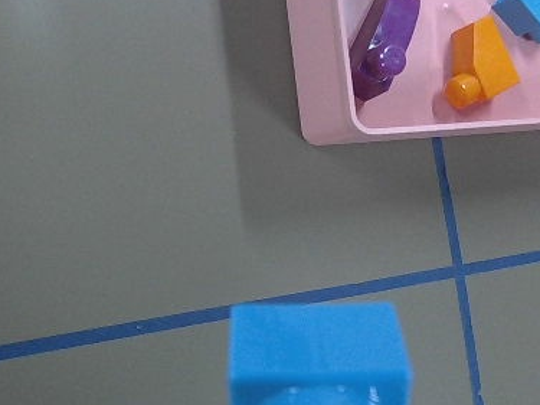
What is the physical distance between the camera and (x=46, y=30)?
0.471 meters

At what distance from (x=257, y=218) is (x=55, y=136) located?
0.159 m

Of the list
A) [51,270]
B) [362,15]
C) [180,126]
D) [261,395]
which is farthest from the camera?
[362,15]

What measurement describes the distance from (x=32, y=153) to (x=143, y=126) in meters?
0.080

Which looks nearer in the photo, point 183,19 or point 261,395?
point 261,395

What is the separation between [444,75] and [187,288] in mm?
290

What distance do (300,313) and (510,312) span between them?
48.4 centimetres

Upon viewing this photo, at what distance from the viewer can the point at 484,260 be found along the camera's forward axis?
0.582 metres

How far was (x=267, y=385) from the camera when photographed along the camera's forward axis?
13.9 centimetres

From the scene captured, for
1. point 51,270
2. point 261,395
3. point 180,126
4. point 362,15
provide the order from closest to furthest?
point 261,395 → point 51,270 → point 180,126 → point 362,15

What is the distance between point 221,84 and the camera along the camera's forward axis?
1.677ft

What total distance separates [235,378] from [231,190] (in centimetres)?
36.9

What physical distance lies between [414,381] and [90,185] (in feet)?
0.983

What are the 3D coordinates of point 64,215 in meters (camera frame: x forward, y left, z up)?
(0.464, 0.143, -0.009)

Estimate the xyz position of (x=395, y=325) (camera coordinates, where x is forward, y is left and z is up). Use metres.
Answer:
(0.149, -0.028, -0.027)

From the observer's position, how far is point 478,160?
1.936 ft

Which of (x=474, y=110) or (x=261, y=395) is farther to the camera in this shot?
(x=474, y=110)

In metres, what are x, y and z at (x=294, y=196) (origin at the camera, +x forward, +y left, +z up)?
(0.525, -0.019, 0.005)

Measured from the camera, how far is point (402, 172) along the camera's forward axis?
562 mm

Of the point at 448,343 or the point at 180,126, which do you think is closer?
the point at 180,126

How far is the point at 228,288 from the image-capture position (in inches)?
19.69

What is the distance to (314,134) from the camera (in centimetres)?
50.4

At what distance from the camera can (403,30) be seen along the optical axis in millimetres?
531
